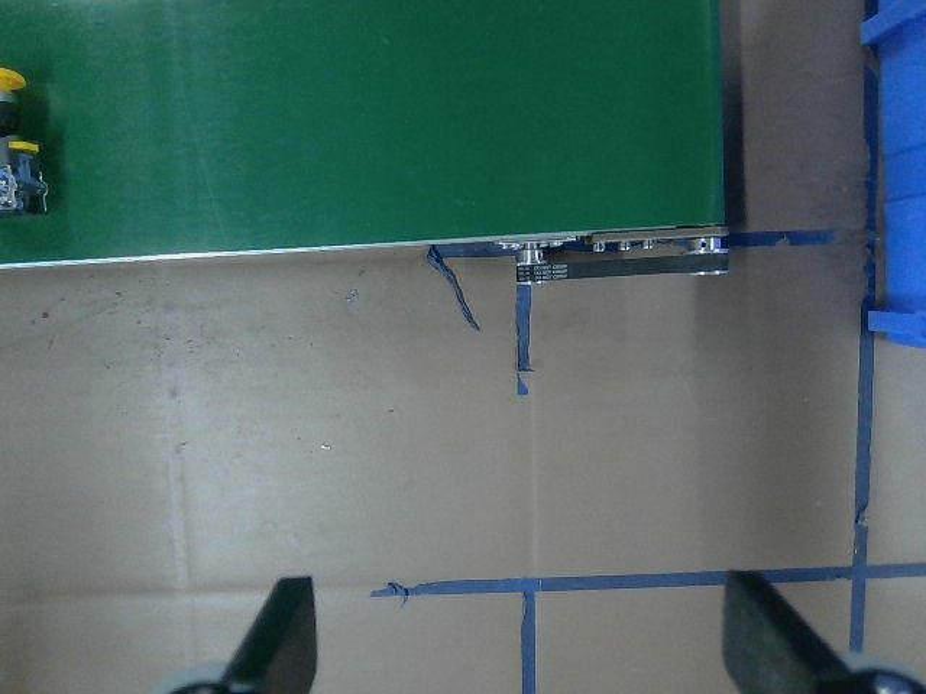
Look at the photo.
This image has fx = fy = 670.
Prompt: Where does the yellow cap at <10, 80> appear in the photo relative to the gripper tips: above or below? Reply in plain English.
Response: In the photo, the yellow cap at <10, 80> is above the gripper tips.

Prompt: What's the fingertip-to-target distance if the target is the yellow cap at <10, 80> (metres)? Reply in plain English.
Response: 0.402 m, roughly.

